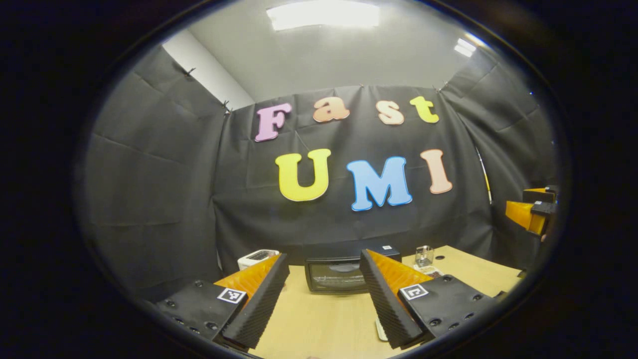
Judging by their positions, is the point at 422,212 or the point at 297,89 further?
the point at 297,89

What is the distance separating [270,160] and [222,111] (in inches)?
35.20

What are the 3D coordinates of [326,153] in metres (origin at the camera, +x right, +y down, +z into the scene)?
(0.047, -0.204, 0.976)

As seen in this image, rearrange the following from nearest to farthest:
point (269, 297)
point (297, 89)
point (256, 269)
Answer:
point (269, 297), point (256, 269), point (297, 89)

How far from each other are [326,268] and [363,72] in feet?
9.464

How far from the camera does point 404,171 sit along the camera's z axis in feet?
2.896

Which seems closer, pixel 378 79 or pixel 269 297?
pixel 269 297

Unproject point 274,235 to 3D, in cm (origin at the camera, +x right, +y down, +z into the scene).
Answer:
(-27.4, 36.8, 91.3)

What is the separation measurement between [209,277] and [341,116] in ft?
5.086

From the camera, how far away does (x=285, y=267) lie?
13.3 centimetres

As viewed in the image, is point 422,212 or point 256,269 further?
point 422,212

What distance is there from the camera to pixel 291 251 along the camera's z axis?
0.891 metres

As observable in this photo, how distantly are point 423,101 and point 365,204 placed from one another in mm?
1133

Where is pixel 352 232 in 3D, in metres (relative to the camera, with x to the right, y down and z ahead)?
(0.192, 0.321, 0.861)

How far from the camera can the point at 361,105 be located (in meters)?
1.048

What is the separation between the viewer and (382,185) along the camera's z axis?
2.908ft

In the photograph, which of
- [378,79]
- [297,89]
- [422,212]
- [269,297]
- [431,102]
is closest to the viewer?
[269,297]

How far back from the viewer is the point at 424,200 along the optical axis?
81.2 cm

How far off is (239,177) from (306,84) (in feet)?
7.913

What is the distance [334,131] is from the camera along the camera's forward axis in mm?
1023

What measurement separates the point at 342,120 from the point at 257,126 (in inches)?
26.65

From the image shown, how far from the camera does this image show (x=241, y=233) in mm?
931

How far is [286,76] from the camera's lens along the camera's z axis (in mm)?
2186
